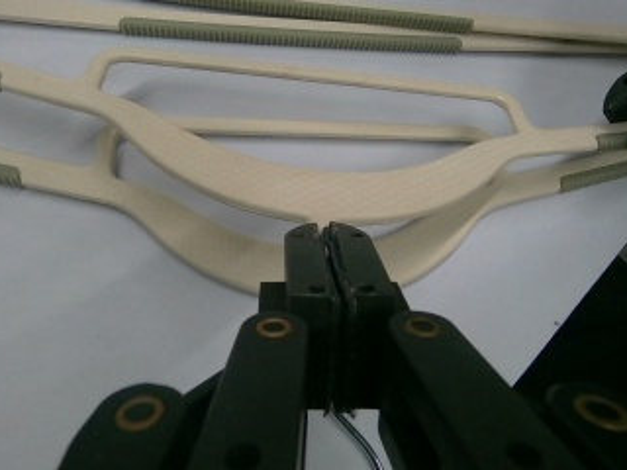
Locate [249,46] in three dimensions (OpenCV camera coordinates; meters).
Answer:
(-0.027, -0.081, 0.179)

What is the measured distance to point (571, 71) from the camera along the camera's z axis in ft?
0.688

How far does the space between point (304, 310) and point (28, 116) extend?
137 mm

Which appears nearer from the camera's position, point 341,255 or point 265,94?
point 341,255

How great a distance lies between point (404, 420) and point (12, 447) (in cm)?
11.0

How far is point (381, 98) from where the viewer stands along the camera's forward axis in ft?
0.595

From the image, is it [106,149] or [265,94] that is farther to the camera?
[265,94]

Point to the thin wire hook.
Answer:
[353, 431]

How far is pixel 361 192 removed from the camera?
0.362ft

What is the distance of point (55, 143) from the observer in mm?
146

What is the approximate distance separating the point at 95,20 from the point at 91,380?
139mm

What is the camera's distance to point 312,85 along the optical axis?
177 mm

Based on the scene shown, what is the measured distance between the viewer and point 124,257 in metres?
0.136

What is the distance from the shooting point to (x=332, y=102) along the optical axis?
17.6cm

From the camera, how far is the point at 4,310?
4.82 inches

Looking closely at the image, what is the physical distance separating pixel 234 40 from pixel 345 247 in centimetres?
12.8

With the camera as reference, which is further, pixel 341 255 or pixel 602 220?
pixel 602 220

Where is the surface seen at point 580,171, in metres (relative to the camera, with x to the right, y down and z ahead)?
(0.109, -0.026, 0.182)
